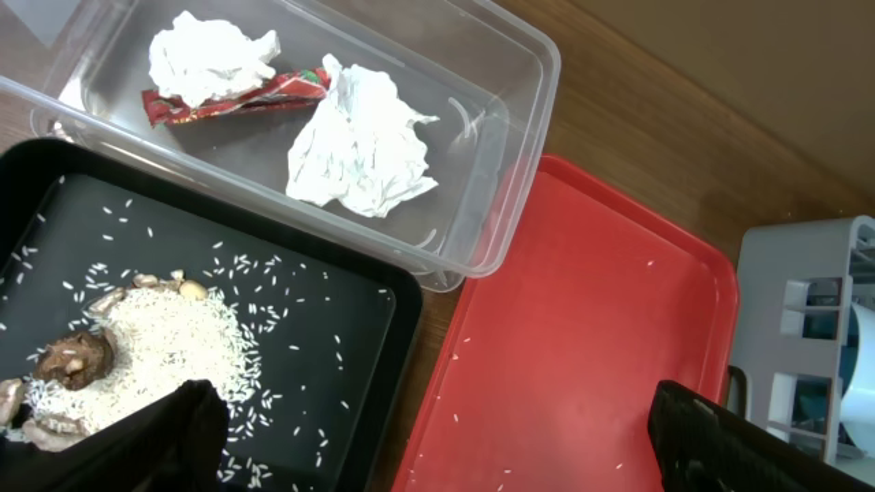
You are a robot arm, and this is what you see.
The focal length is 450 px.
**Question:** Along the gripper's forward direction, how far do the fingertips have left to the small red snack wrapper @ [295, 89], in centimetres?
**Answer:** The remaining forward travel before the fingers are even with the small red snack wrapper @ [295, 89] is 27.2 cm.

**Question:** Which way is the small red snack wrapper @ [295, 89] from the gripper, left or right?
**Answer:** From the hand's current position, the small red snack wrapper @ [295, 89] is to the left.

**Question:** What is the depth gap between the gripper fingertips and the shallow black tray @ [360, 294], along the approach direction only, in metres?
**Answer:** Moving straight along its axis, the tool tip reaches the level of the shallow black tray @ [360, 294] after 0.225 m.

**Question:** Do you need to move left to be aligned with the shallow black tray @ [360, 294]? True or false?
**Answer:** true

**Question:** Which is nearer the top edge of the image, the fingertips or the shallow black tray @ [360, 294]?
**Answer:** The shallow black tray @ [360, 294] is closer to the top edge than the fingertips.

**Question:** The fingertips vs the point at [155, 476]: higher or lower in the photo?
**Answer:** In the photo, the fingertips appear higher than the point at [155, 476].

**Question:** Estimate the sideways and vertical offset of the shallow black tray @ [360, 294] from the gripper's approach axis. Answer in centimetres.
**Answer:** To center the shallow black tray @ [360, 294] on the tool axis, the gripper moves 6.1 cm left and 11.4 cm down.

